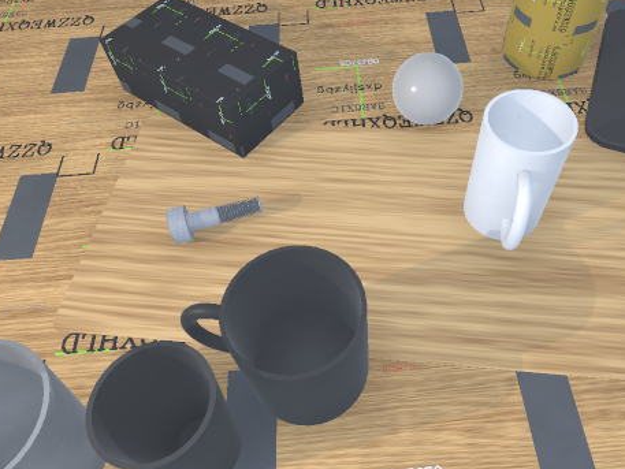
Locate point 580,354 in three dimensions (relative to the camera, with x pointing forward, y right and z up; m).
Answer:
(0.374, 0.195, -0.088)

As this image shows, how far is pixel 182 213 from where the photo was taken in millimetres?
443

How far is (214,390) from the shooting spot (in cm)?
27.9

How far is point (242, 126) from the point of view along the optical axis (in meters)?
0.49

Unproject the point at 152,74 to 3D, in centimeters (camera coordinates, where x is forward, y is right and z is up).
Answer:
(50.7, -14.8, 14.9)

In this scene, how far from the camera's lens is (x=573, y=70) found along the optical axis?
523 mm

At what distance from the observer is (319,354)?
0.39 metres

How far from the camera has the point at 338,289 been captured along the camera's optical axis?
36.1cm

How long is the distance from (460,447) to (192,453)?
179mm

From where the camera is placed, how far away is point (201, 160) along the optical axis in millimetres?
515

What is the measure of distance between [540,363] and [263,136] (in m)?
0.32

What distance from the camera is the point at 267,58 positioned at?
0.49 m

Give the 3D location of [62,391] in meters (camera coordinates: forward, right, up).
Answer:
(0.312, -0.139, -0.088)

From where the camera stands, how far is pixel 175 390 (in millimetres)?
338
